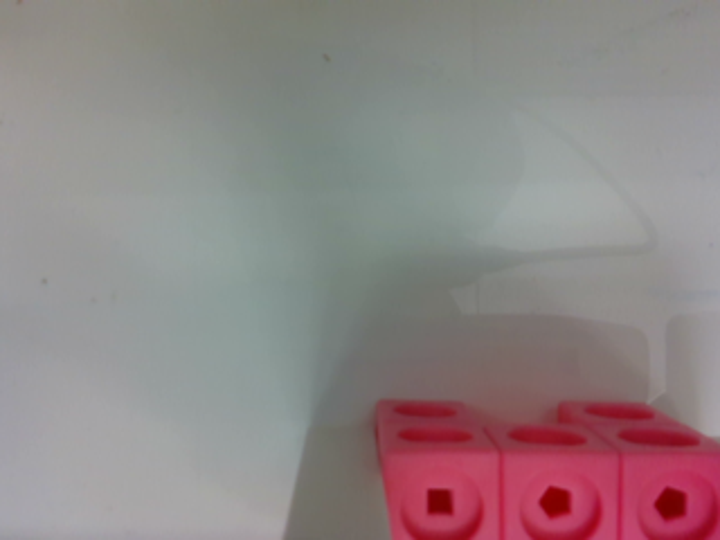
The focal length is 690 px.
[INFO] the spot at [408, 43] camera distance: 6.0 in
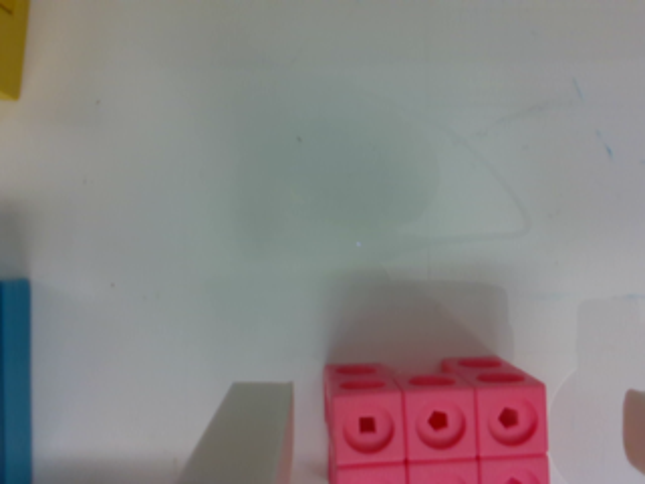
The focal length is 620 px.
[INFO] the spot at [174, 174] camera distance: 8.0 in
